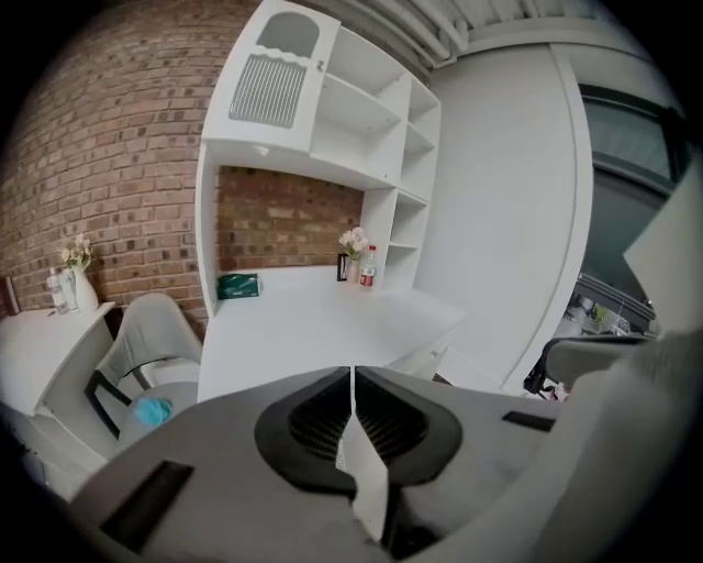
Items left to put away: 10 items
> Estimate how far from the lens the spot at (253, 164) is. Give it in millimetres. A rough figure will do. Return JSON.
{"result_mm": 496}
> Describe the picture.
A wide-angle view over a gripper shows a white desk with shelves against a brick wall, with a green package, flowers and a bottle on it, and a grey chair to the left.
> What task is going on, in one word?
Unclear
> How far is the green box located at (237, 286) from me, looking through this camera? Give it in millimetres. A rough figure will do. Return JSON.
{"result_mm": 572}
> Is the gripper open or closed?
Closed, or nearly so
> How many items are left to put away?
There are 10 items left to put away.
